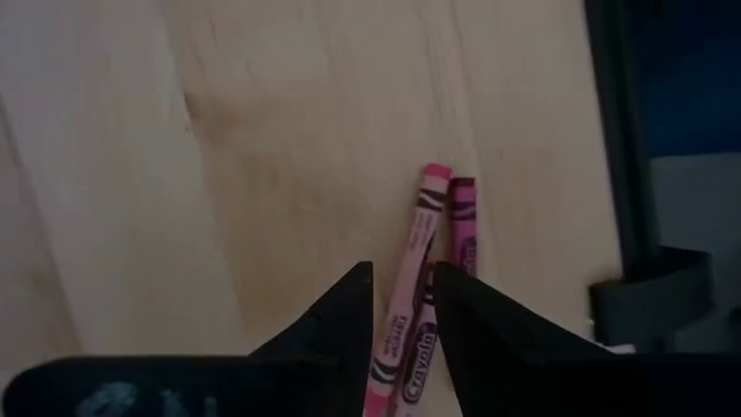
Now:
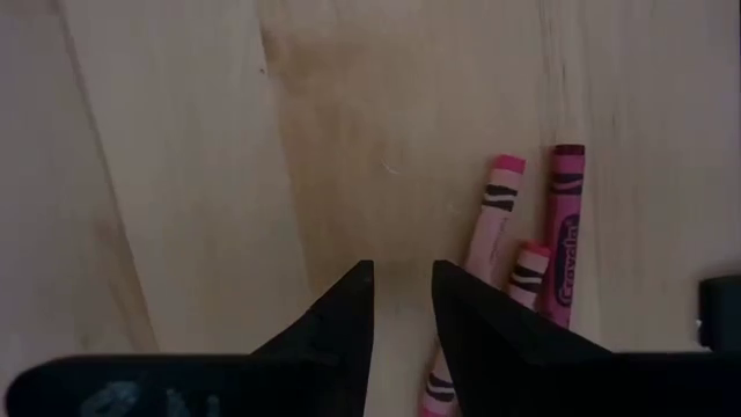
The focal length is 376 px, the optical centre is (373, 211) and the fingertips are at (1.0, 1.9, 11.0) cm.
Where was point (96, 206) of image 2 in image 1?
[28, 255]
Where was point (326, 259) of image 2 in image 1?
[255, 293]
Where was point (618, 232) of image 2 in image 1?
[514, 248]
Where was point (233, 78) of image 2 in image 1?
[159, 136]
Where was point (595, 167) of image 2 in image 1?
[488, 192]
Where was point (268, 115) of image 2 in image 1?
[194, 167]
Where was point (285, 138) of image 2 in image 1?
[211, 187]
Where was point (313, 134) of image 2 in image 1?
[237, 182]
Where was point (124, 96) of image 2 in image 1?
[53, 152]
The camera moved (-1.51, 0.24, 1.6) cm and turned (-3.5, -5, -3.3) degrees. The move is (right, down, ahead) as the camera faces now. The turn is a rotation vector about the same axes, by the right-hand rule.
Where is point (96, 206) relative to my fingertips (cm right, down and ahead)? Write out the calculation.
In image 1: (28, 255)
Lens distortion: small, but the point shifts too little to triangulate reliably
Estimated depth: about 10.0 cm
Right of the camera = (x - centre x) * depth / focal length = (96 - 373) * 10.0 / 376 = -7.4 cm
Down from the camera = (y - centre y) * depth / focal length = (206 - 211) * 10.0 / 376 = -0.1 cm
From the fingertips = (right, down, depth) - fingertips = (-7.4, -0.1, 10.0) - (1.0, 1.9, 11.0) = (-8.4, -2.0, -1.0) cm
Would closing now pinch that exact spot? no
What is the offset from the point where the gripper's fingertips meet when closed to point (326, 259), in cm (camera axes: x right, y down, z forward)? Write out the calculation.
In image 1: (255, 293)
Lens distortion: small
With the camera's turn undone = (255, 293) rotated by (3.5, 5, 3.3) degrees = (288, 262)
Disparity in x = 288 - 326 = -38 px
Pixels from centre = 288 - 373 = -85 px
Depth = (focal length * move right - pixels from centre * move ahead) / disparity = (376 * (-1.51) - (-85) * 1.6) / (-38) = (-567.76 - (-136)) / (-38) = -431.76 / (-38) = 11.4 cm
Right of the camera = (x - centre x) * depth / focal length = (326 - 373) * 11.4 / 376 = -1.4 cm
Down from the camera = (y - centre y) * depth / focal length = (259 - 211) * 11.4 / 376 = 1.5 cm
From the fingertips = (right, down, depth) - fingertips = (-1.4, 1.5, 11.4) - (1.0, 1.9, 11.0) = (-2.4, -0.4, 0.4) cm
Would closing now pinch that exact spot? maybe
